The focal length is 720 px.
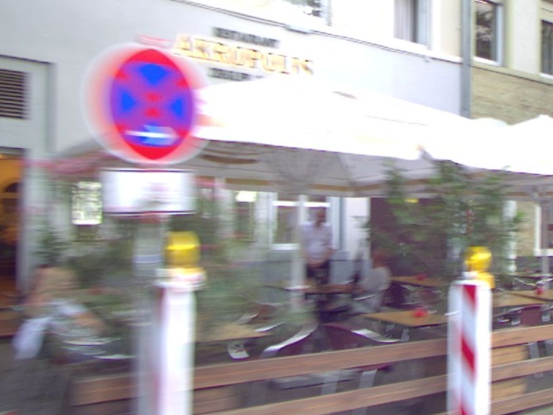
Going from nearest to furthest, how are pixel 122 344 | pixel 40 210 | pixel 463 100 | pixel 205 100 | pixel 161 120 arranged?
pixel 161 120 → pixel 40 210 → pixel 205 100 → pixel 122 344 → pixel 463 100

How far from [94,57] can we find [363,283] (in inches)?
189

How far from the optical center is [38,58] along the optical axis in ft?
32.9

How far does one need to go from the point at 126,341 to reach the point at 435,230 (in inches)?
105

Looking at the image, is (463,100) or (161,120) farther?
(463,100)

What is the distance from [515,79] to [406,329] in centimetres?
1001

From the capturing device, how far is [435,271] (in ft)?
17.8

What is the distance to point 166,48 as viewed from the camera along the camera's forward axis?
12.8ft

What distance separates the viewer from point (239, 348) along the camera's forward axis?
8811 mm

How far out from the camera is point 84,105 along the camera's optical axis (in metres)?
10.3

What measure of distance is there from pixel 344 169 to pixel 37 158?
20.4ft

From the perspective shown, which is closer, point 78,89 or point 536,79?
point 78,89

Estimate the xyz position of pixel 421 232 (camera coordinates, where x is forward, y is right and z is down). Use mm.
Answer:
(5787, 1200, 191)

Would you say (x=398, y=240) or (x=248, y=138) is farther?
(x=398, y=240)

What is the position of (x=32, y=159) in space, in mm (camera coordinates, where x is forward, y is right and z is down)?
(3995, -1239, -238)

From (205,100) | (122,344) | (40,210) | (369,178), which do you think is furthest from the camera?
(369,178)

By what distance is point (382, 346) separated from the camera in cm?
891

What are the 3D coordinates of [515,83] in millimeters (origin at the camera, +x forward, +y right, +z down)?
(15009, 5197, -2598)

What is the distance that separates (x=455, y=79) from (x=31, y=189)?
8151mm

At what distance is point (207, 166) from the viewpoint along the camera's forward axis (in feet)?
29.9

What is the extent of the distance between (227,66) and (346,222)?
3.25 m

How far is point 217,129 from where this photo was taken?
485 cm

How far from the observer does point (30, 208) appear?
166 inches
